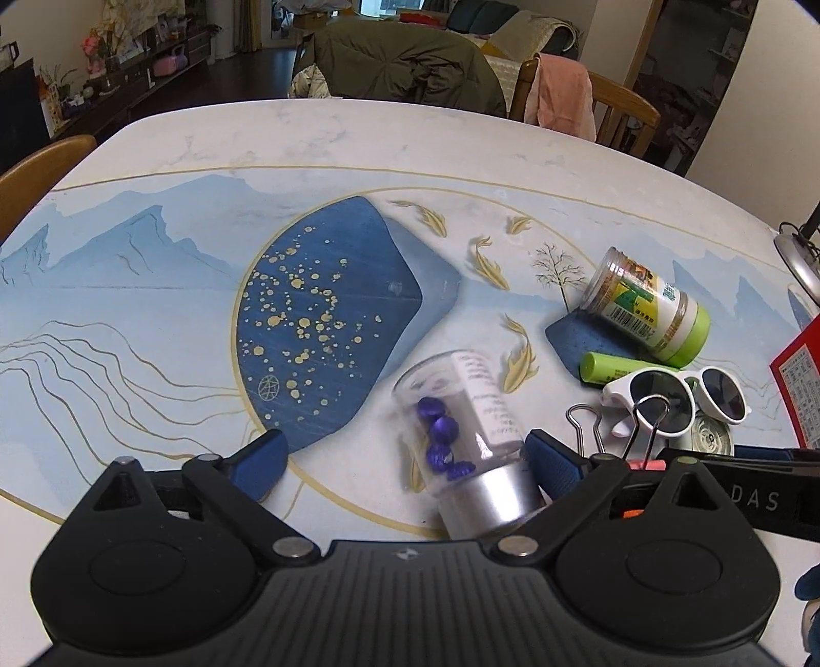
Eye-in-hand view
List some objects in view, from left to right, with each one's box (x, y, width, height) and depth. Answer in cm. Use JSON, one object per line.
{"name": "dark green jacket", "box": [295, 19, 211, 98], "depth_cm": 84.6}
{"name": "clear plastic bottle", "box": [393, 350, 150, 189], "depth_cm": 12.7}
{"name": "wooden chair", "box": [508, 57, 31, 65], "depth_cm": 75.2}
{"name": "pink towel", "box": [524, 54, 72, 88], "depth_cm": 80.0}
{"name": "green marker", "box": [580, 351, 98, 35], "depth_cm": 18.3}
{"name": "wooden chair", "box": [589, 71, 71, 87], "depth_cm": 79.5}
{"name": "white sunglasses", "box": [602, 366, 148, 72], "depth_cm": 17.3}

